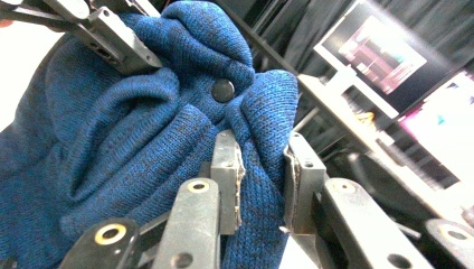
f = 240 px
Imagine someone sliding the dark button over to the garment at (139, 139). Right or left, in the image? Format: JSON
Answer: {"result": "left"}
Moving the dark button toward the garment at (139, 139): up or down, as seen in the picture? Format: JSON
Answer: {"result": "down"}
